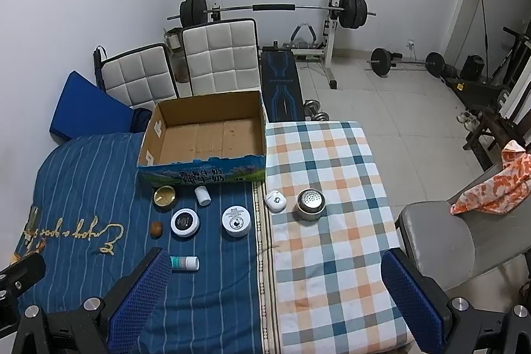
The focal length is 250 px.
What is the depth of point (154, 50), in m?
0.983
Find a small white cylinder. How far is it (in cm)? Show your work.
Pixel: (236, 219)
Opposite edges: (236, 205), (236, 237)
Apparent size = 237 - 205 = 32 px
Actual size: about 7.4 cm
Distance from the camera = focal length * actual size / apparent size = 250 * 7.4 / 32 = 57.8 cm
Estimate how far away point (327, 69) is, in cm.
214.5
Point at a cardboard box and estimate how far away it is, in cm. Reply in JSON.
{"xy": [197, 140], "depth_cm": 73.6}
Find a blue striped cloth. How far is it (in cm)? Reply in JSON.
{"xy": [204, 321], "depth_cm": 45.6}
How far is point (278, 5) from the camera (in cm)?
162.5
